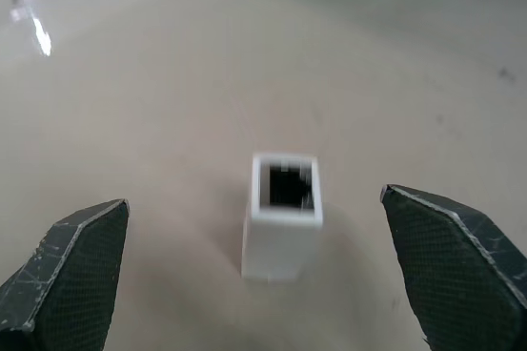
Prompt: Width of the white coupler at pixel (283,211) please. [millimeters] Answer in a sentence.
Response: From the image, the width of the white coupler at pixel (283,211) is estimated at 17 mm.

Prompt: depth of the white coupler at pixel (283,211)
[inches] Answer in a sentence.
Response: The white coupler at pixel (283,211) has a depth from the camera of 3.4 in.

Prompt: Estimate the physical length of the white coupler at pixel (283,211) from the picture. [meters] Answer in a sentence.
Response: A ruler laid along the white coupler at pixel (283,211) would read about 0.036 m.

